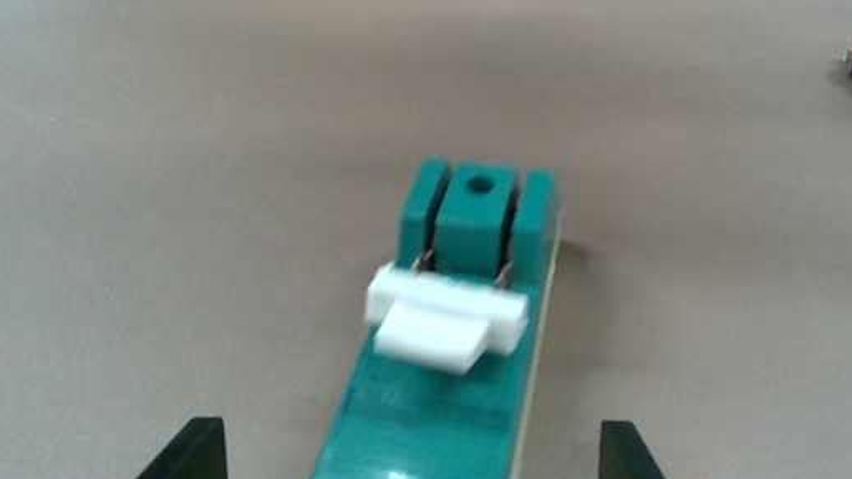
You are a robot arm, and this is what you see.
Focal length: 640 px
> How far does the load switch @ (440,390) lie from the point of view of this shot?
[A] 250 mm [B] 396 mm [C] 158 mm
C
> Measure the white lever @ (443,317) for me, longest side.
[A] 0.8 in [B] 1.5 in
B
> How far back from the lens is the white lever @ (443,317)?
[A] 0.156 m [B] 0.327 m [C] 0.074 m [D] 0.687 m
A
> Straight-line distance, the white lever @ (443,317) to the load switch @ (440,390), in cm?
1.8 cm.
